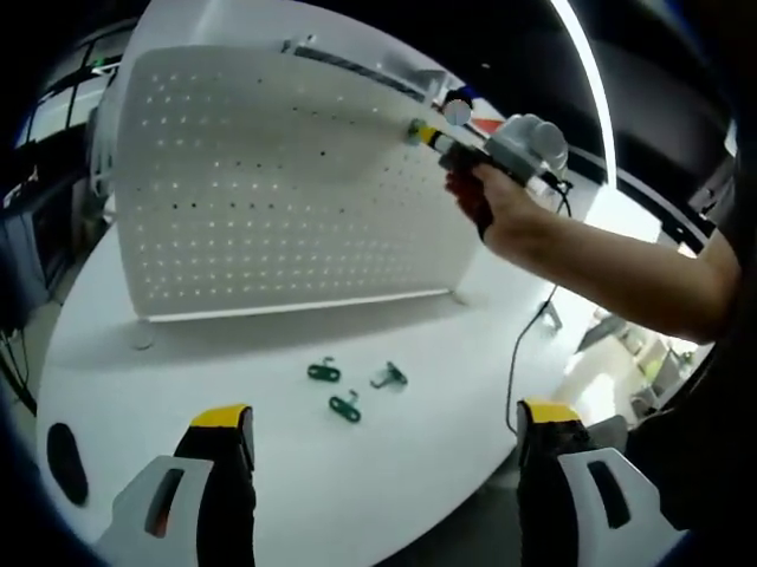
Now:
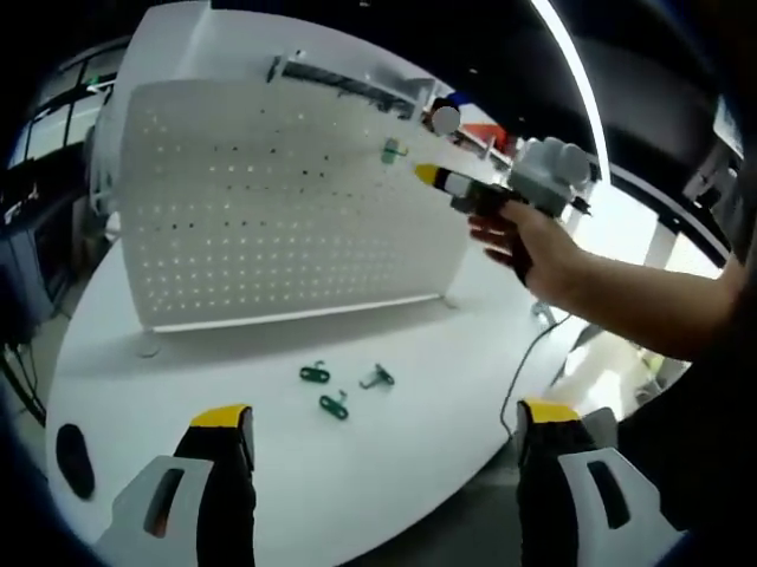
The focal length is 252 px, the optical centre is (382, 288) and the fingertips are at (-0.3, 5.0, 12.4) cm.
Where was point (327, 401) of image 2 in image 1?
[337, 401]
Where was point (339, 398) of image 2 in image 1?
[350, 399]
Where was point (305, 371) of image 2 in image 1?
[313, 369]
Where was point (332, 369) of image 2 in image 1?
[342, 366]
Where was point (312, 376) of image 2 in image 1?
[321, 374]
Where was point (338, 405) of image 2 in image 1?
[349, 406]
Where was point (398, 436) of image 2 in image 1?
[409, 439]
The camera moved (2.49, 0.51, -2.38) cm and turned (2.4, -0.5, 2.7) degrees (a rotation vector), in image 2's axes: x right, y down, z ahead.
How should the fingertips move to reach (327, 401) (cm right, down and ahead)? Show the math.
Match in image 1: (337, 401)
Lens distortion: too large to triangulate
Depth ≈ 29.9 cm
Right of the camera ≈ -7.2 cm
Down from the camera ≈ 14.6 cm
Offset = (right, down, depth) - fingertips = (-7.2, 14.6, 29.9) - (-0.3, 5.0, 12.4) = (-6.9, 9.6, 17.5) cm
If I closed now, would that point be between the fingertips? no
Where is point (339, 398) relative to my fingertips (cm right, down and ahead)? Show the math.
Match in image 1: (350, 399)
Lens distortion: too large to triangulate
Depth ≈ 32.5 cm
Right of the camera ≈ -5.9 cm
Down from the camera ≈ 15.4 cm
Offset = (right, down, depth) - fingertips = (-5.9, 15.4, 32.5) - (-0.3, 5.0, 12.4) = (-5.6, 10.4, 20.1) cm
If I closed now, would that point be between the fingertips? no
